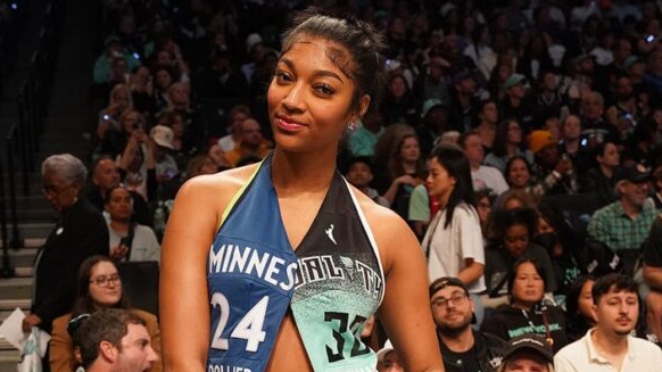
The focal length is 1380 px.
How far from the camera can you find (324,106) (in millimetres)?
2747

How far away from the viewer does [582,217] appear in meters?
10.4

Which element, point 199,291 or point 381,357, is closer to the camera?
point 199,291

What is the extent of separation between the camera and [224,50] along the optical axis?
14.4m

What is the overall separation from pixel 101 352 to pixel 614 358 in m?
2.68

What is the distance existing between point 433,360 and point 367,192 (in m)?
6.36

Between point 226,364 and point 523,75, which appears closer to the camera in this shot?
point 226,364

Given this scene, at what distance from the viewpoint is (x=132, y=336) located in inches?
252

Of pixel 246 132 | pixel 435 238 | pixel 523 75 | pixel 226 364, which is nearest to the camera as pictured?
pixel 226 364

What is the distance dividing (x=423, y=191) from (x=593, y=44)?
863 centimetres

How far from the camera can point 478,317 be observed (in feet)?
27.0

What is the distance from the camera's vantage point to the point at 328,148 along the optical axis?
2828 millimetres

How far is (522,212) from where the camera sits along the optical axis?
8.94m

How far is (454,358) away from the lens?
7.22 m

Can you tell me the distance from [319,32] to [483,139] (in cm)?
912

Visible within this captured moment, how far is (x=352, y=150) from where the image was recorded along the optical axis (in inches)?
420

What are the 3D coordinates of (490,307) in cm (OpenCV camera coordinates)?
(99, 75, 855)

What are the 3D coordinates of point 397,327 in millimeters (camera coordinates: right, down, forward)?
(141, 298, 2921)

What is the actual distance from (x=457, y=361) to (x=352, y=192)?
4428 mm

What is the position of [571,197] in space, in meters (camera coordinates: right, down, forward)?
(1.87, 0.09, 10.76)

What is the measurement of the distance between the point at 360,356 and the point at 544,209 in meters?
6.94

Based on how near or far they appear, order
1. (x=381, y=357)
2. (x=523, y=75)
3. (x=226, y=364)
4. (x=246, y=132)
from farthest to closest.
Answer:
(x=523, y=75) > (x=246, y=132) > (x=381, y=357) > (x=226, y=364)

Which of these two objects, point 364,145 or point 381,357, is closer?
point 381,357
